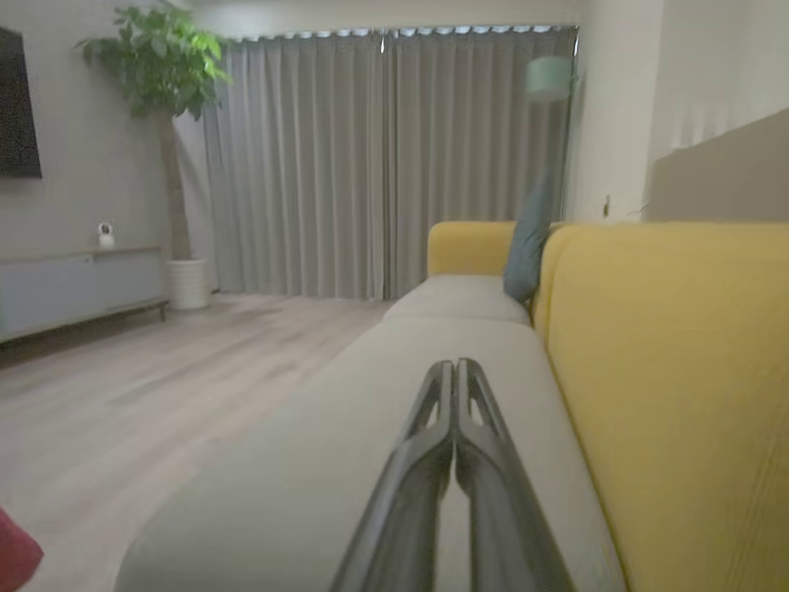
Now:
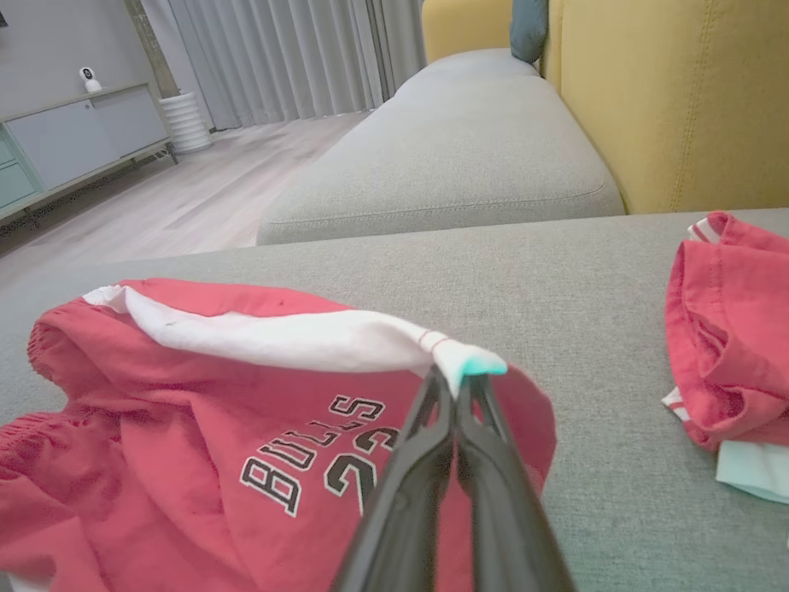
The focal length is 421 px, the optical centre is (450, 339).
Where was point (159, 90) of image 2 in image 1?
[172, 253]
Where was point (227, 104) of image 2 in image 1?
[237, 271]
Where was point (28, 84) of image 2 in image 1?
[40, 229]
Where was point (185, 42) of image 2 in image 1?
[214, 216]
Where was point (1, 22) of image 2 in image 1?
[36, 175]
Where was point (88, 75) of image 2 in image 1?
[105, 230]
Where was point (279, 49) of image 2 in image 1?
[298, 237]
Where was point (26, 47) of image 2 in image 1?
[52, 198]
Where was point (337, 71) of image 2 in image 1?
[346, 263]
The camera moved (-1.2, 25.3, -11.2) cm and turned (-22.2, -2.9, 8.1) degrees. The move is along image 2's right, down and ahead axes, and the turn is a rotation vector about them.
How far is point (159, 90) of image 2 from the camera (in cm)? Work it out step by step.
Match in image 1: (172, 253)
Lens distortion: too large to triangulate
Estimated depth ≈ 288.6 cm
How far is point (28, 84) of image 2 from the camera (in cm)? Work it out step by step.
Match in image 1: (40, 229)
Lens distortion: too large to triangulate
Estimated depth ≈ 211.0 cm
